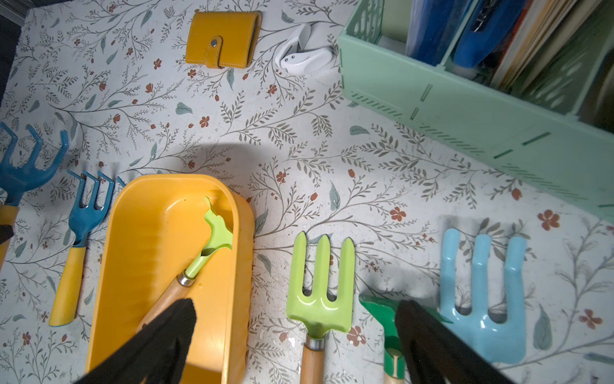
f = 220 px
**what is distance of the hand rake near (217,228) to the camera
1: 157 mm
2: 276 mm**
2

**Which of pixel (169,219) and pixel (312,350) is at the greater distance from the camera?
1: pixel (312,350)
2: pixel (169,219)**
2

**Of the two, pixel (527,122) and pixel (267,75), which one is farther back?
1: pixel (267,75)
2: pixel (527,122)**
1

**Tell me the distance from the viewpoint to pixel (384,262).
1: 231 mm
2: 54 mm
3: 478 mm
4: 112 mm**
1

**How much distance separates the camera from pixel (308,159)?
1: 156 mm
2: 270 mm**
2

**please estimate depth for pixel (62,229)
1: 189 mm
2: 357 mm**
2

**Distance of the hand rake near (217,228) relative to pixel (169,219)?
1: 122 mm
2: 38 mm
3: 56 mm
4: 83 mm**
4

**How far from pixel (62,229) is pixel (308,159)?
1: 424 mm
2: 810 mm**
1

